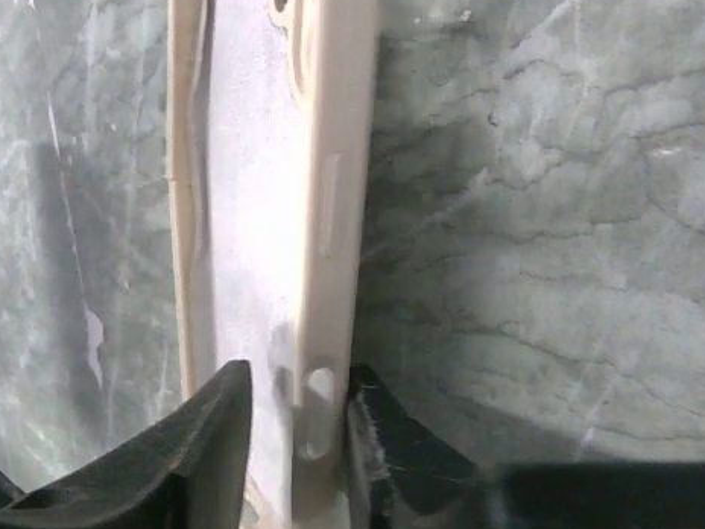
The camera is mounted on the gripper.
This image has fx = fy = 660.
(1) how much left or right till im lined up with the beige case at (262, 82)
I need it in mm. A rough figure will do.
Solution: 8 mm to the left
(2) What's the remaining forward stroke to the beige case at (262, 82), in mm? A rough figure will do.
Solution: Around 48 mm
